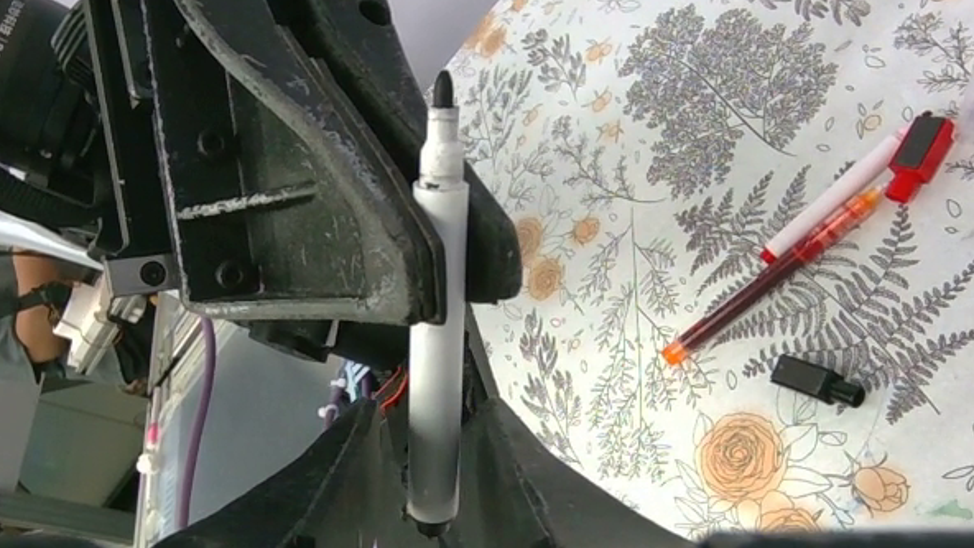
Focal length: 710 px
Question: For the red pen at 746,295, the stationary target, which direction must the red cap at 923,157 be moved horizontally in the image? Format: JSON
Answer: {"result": "left"}

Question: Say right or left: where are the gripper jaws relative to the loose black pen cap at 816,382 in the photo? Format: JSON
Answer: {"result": "left"}

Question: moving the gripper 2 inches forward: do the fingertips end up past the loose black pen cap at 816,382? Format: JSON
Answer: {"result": false}

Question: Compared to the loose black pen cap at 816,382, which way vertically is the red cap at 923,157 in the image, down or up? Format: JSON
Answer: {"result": "up"}

